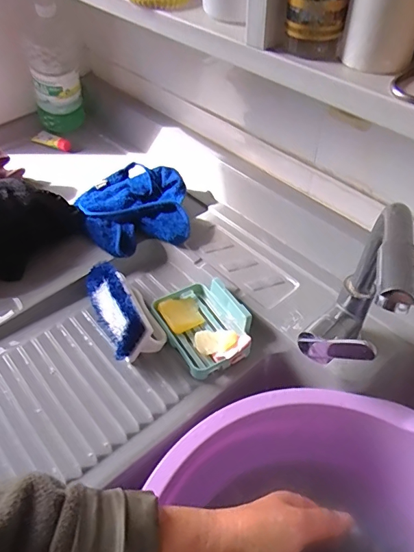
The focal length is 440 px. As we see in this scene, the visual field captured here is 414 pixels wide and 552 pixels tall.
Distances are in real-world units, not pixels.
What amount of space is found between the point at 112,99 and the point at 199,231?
42.6cm

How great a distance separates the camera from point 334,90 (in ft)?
0.983

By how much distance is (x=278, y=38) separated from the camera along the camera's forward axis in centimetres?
32.6

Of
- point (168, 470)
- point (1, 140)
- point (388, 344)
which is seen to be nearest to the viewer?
point (168, 470)

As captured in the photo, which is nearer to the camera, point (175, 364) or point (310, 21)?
point (310, 21)

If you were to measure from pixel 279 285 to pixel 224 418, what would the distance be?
8.92 inches

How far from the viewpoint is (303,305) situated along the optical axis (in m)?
0.639

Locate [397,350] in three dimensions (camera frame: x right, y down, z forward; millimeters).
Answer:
(249, 97, 578)

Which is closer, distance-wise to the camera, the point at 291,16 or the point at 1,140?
the point at 291,16

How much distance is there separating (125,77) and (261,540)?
3.647ft

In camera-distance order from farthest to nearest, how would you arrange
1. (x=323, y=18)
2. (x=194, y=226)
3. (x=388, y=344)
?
(x=194, y=226)
(x=388, y=344)
(x=323, y=18)

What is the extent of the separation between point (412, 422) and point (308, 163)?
399 mm

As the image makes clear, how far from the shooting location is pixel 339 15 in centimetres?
29.6

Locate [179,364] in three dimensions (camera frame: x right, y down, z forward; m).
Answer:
(-0.036, 0.118, 0.595)

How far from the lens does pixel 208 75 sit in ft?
3.904

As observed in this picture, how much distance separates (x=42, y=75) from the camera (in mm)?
873

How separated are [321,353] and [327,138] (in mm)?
312

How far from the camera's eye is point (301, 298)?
648 mm

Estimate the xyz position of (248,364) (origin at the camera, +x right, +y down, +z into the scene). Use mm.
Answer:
(57, 121, 607)

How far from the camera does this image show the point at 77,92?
0.934 m

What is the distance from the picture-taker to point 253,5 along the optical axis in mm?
311

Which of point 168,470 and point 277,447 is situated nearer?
point 168,470

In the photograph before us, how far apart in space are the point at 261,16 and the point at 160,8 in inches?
5.34
